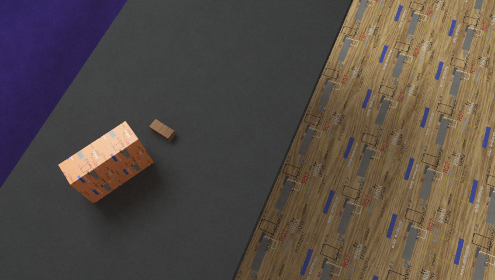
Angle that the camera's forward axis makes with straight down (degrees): 25
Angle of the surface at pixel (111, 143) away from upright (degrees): 90
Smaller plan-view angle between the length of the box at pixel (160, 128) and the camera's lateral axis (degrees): 35
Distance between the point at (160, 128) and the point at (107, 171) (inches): 7
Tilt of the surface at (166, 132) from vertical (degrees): 89
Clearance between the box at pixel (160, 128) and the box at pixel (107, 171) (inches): 2
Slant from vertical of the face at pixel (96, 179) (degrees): 0
